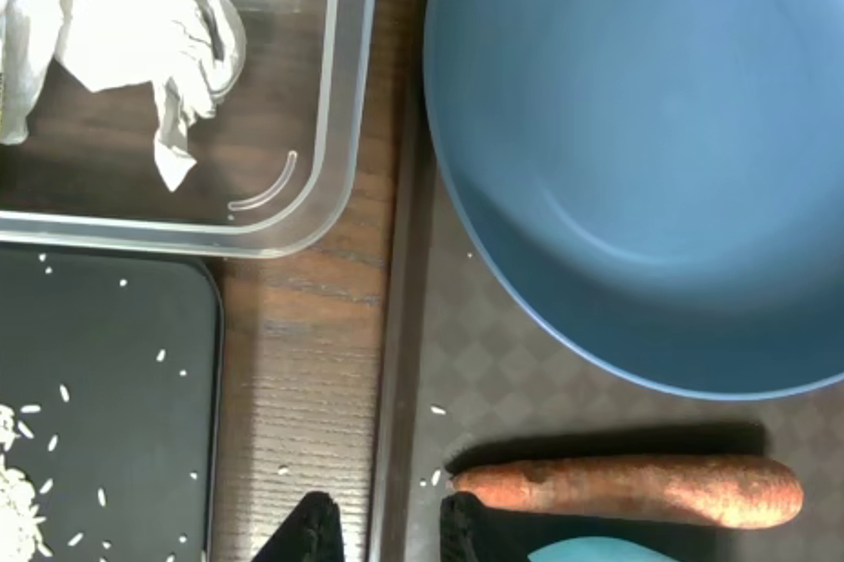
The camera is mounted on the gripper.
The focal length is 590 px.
Input: To find the black tray at (59, 328) in a copy of this photo flipped top-to-bottom, should you look on the right or left?
Output: left
Input: Is the carrot's pixel x-coordinate greater than half the image width?
Output: yes
